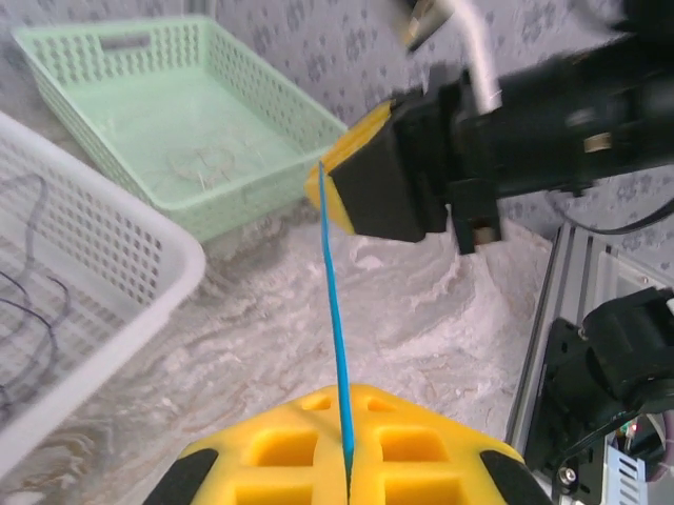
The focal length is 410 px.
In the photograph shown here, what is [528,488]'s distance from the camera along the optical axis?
5.4 centimetres

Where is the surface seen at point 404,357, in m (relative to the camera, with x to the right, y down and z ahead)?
(0.063, 0.105, 0.417)

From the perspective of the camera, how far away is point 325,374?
15.11 inches

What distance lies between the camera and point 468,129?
157 millimetres

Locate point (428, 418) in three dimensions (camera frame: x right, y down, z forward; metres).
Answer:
(0.015, 0.029, 0.073)

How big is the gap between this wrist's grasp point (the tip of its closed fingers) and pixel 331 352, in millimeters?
313

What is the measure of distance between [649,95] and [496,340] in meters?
0.352

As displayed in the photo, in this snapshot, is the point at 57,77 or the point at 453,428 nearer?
the point at 453,428

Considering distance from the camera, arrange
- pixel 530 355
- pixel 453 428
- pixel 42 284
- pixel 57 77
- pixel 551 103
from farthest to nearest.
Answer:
pixel 57 77, pixel 530 355, pixel 42 284, pixel 551 103, pixel 453 428

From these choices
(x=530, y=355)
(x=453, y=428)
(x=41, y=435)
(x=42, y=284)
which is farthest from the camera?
(x=530, y=355)

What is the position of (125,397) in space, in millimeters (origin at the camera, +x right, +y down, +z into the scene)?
(-173, 115, 327)

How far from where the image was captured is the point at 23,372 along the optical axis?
0.313m

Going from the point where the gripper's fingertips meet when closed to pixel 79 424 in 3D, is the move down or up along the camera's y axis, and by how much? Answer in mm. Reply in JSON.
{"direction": "down", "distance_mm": 94}

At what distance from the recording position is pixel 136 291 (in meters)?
0.357

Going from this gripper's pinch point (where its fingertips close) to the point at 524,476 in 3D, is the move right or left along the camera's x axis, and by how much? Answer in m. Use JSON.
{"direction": "right", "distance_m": 0.024}

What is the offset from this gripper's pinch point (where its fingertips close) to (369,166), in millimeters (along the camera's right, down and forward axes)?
(11, -74, 94)

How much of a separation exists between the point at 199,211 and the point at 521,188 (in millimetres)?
301

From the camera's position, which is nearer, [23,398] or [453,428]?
[453,428]

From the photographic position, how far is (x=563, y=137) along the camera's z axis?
0.542 ft

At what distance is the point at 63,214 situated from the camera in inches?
13.91

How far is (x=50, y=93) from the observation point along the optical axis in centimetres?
46.8

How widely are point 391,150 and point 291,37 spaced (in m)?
0.619

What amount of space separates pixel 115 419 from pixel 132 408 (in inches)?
0.52

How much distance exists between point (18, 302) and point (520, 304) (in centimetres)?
52.1

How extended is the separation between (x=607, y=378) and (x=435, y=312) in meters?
0.173

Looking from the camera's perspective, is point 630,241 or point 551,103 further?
point 630,241

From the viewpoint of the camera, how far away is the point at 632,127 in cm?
15.9
